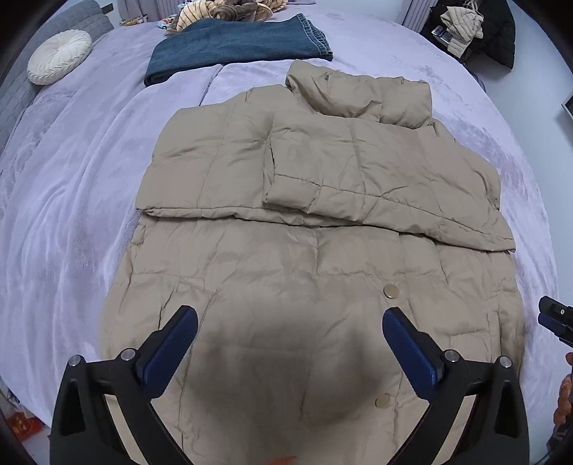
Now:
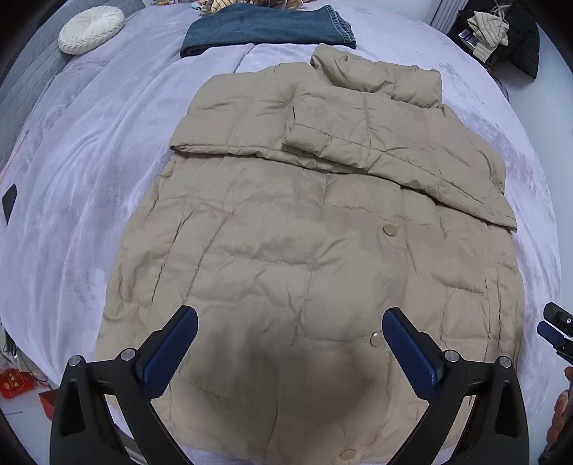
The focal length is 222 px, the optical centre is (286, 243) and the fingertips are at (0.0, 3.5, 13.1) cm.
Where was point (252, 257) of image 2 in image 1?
[245, 344]
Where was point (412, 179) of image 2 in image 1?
[411, 224]
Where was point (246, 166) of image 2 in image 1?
[225, 232]
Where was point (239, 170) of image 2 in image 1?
[217, 237]
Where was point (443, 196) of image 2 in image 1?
[444, 236]
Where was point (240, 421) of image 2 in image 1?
out of view
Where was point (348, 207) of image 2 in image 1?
[344, 273]
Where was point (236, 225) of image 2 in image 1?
[223, 309]
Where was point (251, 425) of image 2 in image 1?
out of view
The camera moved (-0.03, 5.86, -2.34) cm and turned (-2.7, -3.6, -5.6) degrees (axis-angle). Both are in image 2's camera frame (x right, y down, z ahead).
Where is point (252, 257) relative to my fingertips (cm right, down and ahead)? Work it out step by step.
Same point in image 1: (245, 344)
Lens distortion: too large to triangulate
Depth ≈ 19.2 cm
Right of the camera = (x - centre x) × depth / focal length = (252 - 286) × 19.2 / 222 = -2.9 cm
Down from the camera = (y - centre y) × depth / focal length = (257 - 243) × 19.2 / 222 = 1.2 cm
Offset = (right, down, depth) - fingertips = (-2.9, 1.2, 19.2) - (0.0, 3.5, 13.1) = (-2.9, -2.3, 6.1) cm
Would the fingertips close on that exact spot? no
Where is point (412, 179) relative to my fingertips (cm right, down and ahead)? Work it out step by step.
Same point in image 1: (411, 224)
Lens distortion: too large to triangulate
Depth ≈ 22.3 cm
Right of the camera ≈ 14.8 cm
Down from the camera ≈ -7.5 cm
Offset = (right, down, depth) - fingertips = (14.8, -7.5, 22.3) - (0.0, 3.5, 13.1) = (14.8, -11.0, 9.2) cm
Would the fingertips close on that exact spot? no
